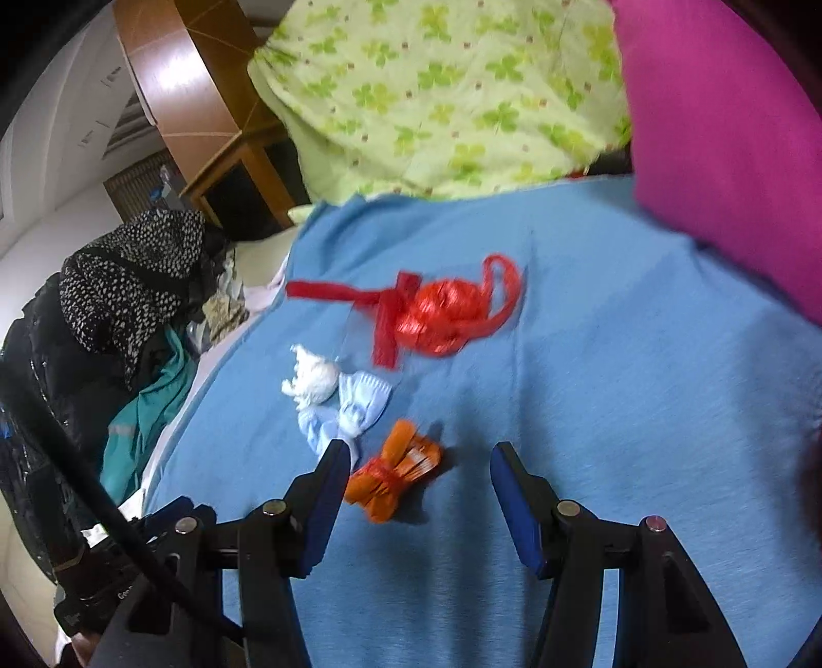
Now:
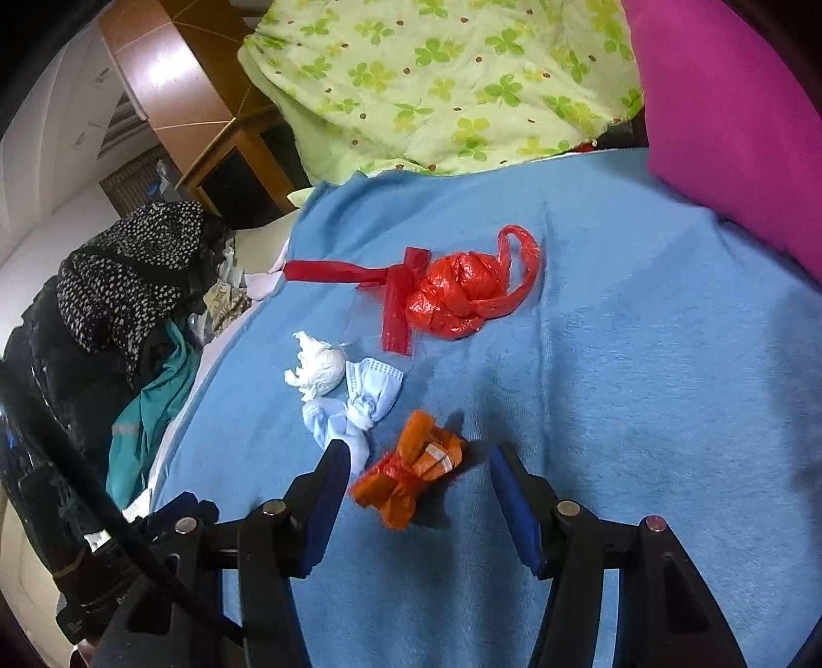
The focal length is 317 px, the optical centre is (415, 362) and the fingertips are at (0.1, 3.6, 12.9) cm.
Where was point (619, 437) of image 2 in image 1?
[583, 447]
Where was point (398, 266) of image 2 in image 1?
[390, 289]
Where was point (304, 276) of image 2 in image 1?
[302, 293]
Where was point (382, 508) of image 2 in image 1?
[367, 505]
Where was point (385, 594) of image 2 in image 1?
[365, 585]
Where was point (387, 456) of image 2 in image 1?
[373, 459]
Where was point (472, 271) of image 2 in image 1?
[456, 296]
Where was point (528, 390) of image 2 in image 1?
[502, 404]
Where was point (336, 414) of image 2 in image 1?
[329, 421]
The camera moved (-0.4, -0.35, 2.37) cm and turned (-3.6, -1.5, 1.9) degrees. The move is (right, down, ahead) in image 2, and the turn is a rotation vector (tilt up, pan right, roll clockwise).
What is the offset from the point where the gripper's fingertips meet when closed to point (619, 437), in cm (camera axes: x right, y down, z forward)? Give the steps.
In image 1: (583, 447)
Lens distortion: too large to triangulate
Depth ≈ 14.3 cm
Right of the camera ≈ 11.1 cm
Down from the camera ≈ 4.1 cm
From the fingertips = (right, down, depth) − fingertips = (11.1, 4.1, 14.3) − (0.1, 3.6, 12.9) = (11.0, 0.5, 1.4) cm
If I closed now, would that point be between the fingertips? no
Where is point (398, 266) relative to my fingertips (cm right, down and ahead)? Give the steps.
In image 1: (390, 289)
Lens distortion: small
With the camera's turn undone = (390, 289) rotated by (3.6, 1.5, -1.9) degrees = (395, 269)
Disparity in x = 395 − 398 = -3 px, too small to triangulate
Depth ≈ 25.5 cm
Right of the camera ≈ -1.5 cm
Down from the camera ≈ -8.0 cm
From the fingertips = (right, down, depth) − fingertips = (-1.5, -8.0, 25.5) − (0.1, 3.6, 12.9) = (-1.6, -11.6, 12.6) cm
If I closed now, would that point be between the fingertips? no
